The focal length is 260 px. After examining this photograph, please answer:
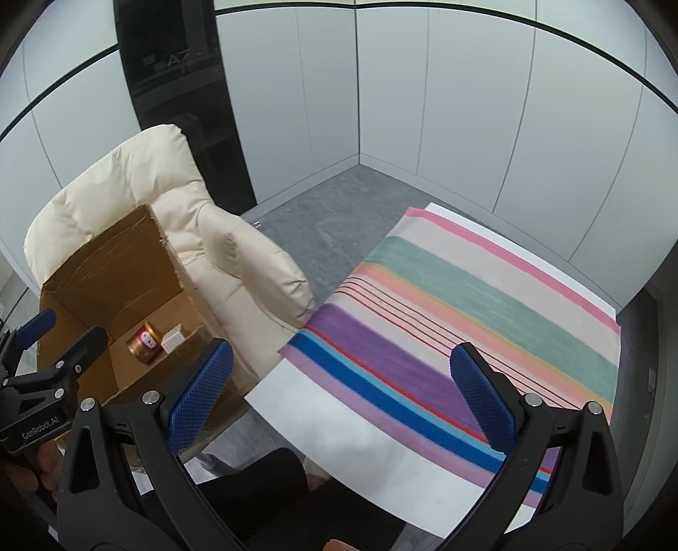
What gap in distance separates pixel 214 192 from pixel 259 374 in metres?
0.924

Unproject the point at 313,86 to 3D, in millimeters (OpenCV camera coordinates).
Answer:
(-131, -879, 1043)

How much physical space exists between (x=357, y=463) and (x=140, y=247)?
1.574ft

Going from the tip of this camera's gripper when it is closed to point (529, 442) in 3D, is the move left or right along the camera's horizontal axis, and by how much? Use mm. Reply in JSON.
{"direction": "right", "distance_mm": 49}

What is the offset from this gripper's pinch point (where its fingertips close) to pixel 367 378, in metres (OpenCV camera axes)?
(0.035, 0.113, 0.198)

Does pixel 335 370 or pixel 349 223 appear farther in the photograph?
pixel 349 223

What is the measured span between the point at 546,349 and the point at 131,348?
70.8 cm

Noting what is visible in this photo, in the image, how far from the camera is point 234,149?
0.978m

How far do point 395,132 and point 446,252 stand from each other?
1075 millimetres

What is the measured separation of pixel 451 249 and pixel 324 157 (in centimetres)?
112.1

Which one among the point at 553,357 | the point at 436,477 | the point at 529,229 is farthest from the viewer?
the point at 529,229

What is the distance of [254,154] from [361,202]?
0.596 meters

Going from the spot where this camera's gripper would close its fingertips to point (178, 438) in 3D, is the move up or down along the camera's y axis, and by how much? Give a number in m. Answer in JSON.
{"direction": "down", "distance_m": 0.016}

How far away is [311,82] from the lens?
1.020 meters

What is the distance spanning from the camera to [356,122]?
4.549 ft

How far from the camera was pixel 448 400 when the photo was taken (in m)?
0.295

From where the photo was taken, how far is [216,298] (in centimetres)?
48.0

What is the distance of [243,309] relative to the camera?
46.3 centimetres

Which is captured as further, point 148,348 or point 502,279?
point 502,279

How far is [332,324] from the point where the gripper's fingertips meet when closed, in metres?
0.259

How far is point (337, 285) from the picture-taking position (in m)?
1.004

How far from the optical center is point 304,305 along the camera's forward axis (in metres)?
0.396

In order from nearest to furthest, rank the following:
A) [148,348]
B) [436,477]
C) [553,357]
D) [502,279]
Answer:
[436,477], [553,357], [148,348], [502,279]

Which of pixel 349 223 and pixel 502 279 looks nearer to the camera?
pixel 502 279

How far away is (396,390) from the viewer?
1.029 ft

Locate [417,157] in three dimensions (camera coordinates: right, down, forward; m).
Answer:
(0.413, -0.590, 1.276)

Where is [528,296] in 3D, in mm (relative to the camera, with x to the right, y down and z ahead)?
(347, 53, 389)
